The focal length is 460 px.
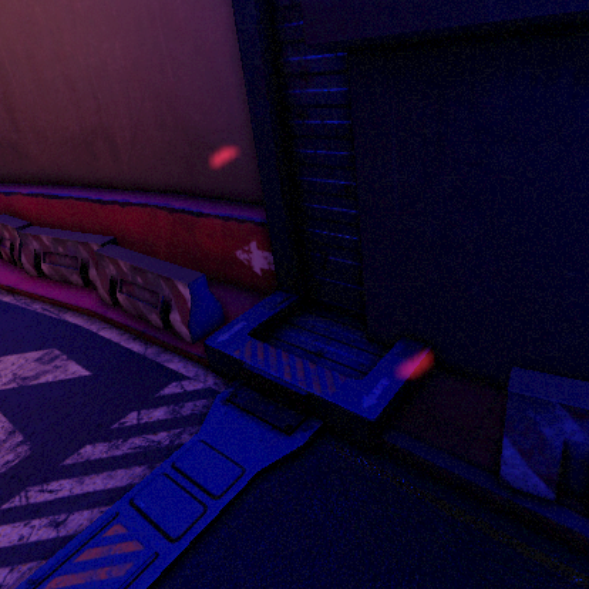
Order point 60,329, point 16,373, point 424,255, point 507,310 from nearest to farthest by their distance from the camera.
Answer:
point 507,310, point 424,255, point 16,373, point 60,329

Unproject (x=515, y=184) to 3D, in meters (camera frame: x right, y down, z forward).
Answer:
(1.90, -0.96, 3.77)

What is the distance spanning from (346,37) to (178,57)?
4.06m

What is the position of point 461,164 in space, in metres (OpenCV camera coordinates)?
(1.52, -1.19, 3.98)

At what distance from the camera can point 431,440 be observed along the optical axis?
442 cm

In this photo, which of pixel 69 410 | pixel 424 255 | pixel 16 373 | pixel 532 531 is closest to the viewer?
pixel 532 531

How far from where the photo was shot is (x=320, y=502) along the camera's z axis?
4.25 meters

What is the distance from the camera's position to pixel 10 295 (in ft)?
29.1

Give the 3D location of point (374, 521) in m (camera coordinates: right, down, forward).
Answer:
(0.68, 1.88, 4.04)

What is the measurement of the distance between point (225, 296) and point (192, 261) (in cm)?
118

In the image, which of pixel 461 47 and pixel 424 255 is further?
pixel 424 255

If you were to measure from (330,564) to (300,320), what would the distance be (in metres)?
3.17

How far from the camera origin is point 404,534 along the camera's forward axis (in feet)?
12.8

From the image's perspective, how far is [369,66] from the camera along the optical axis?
4088 mm

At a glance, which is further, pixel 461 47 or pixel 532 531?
pixel 532 531

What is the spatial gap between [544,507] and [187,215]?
20.4 feet

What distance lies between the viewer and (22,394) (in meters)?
6.18

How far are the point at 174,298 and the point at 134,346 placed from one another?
3.41ft

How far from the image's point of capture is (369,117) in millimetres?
4344

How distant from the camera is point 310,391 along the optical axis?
4834 millimetres

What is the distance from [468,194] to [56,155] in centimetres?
926

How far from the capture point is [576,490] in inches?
147

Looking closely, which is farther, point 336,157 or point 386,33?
point 336,157
